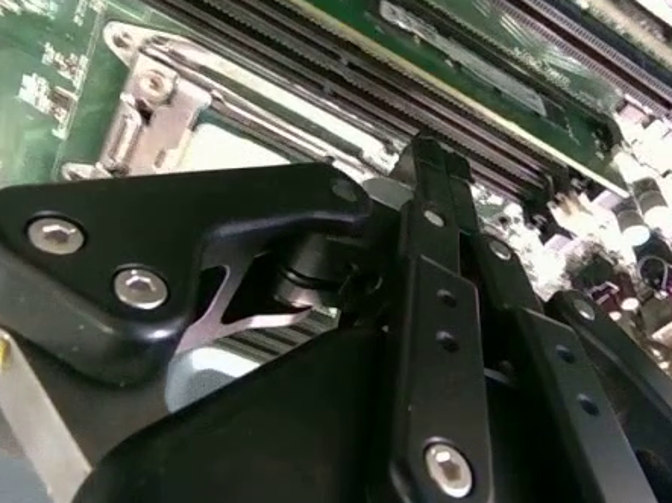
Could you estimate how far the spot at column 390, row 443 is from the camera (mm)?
Approximately 64 mm.
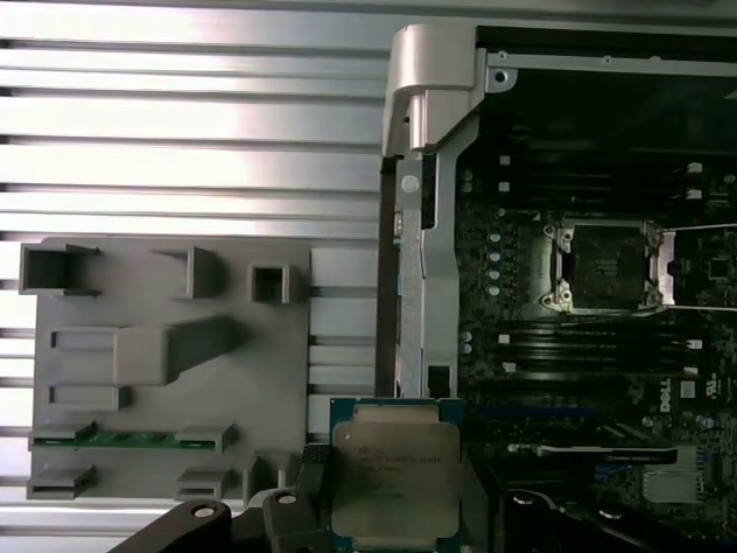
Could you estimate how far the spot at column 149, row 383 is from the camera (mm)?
Approximately 232 mm.
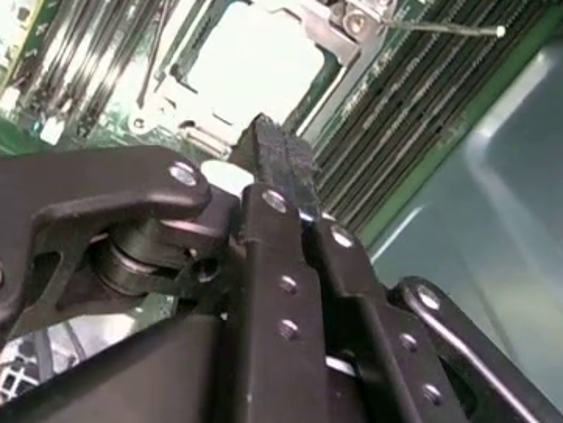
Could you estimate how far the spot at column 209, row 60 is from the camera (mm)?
Approximately 237 mm.
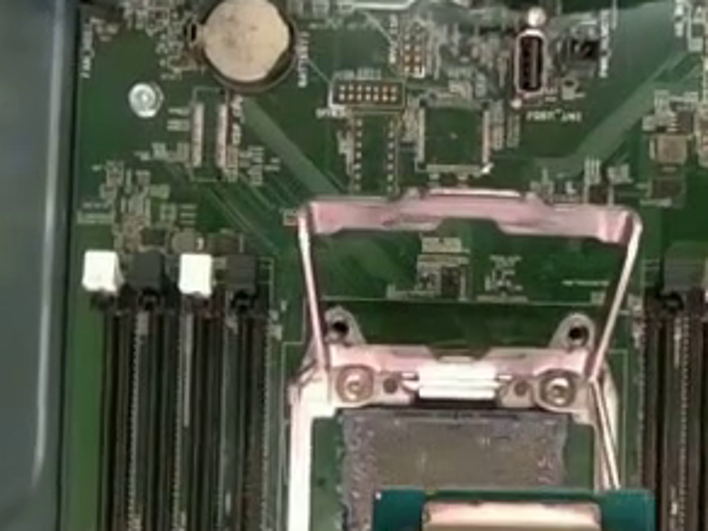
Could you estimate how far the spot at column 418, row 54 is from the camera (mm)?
Approximately 225 mm.
